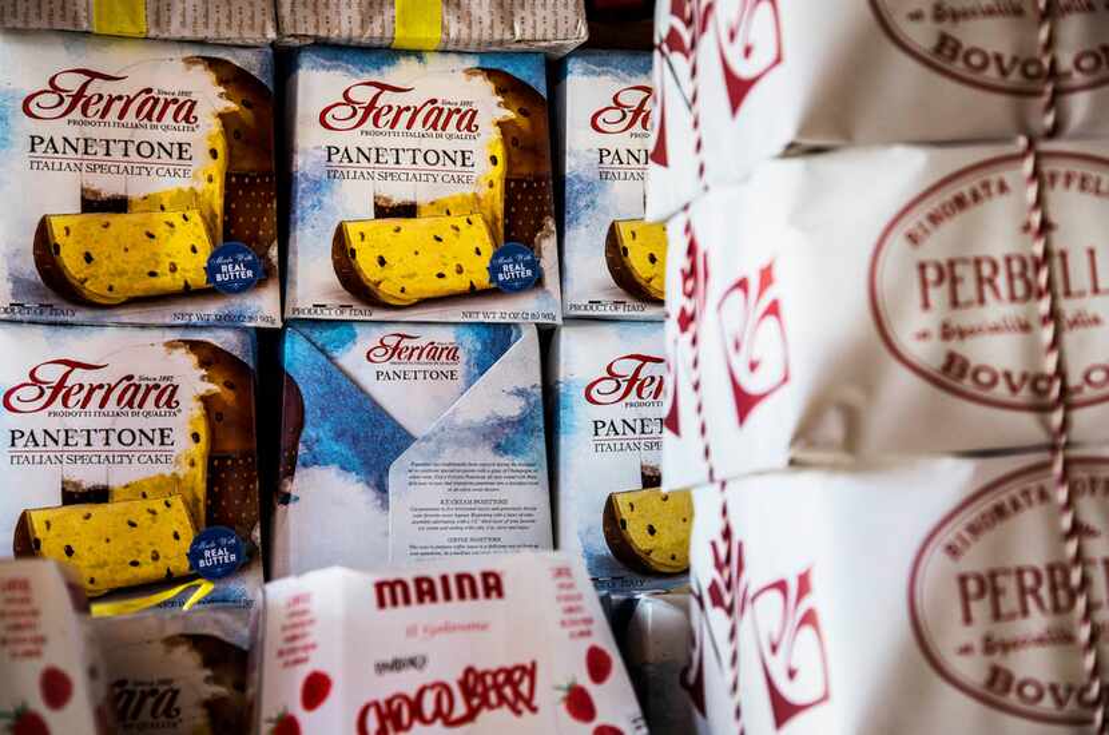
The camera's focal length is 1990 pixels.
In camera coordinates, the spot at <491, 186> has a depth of 1.41m.
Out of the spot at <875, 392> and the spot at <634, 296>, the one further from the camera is the spot at <634, 296>.
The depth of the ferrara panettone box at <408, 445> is 1.38m.
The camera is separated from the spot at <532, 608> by 1.03m.
